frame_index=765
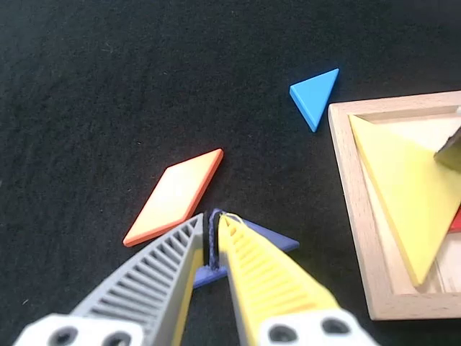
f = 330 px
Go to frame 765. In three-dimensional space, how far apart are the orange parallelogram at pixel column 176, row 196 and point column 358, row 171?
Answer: roughly 10.1cm
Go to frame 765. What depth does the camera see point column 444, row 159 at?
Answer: About 16.7cm.
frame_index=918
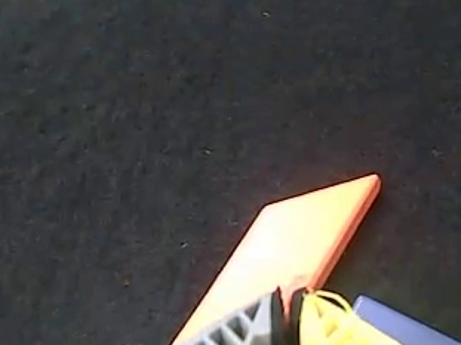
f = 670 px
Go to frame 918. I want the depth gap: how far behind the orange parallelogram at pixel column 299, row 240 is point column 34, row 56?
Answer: 7.0cm behind.
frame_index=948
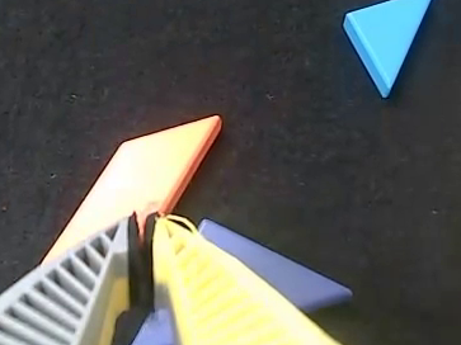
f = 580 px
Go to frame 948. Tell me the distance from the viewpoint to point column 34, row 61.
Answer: It's roughly 21.7cm from the lens.
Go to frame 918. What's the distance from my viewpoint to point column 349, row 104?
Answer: That's 21.4cm.
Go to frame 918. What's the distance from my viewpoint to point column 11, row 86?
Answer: The camera is 25.4cm from point column 11, row 86.
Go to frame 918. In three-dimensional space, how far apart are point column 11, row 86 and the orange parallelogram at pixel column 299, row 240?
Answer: Around 12.7cm.
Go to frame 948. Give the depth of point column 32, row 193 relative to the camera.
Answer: The depth is 19.5cm.
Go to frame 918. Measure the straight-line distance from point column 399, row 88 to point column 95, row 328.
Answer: My estimate is 11.8cm.
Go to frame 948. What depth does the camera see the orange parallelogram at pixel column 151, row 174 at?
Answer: 18.9cm from the camera.
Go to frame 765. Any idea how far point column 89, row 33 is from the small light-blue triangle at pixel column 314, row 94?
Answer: I get 18.7cm.
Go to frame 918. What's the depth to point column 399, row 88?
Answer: 21.3cm.
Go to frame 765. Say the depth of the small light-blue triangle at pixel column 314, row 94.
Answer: 20.3cm, roughly.
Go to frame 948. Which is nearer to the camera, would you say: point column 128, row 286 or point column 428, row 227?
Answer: Point column 128, row 286 is the nearer one.
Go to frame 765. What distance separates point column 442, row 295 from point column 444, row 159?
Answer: I'd say 6.7cm.
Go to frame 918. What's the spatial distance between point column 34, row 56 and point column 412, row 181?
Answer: 14.6cm
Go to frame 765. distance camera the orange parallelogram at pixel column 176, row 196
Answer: That's 18.6cm.
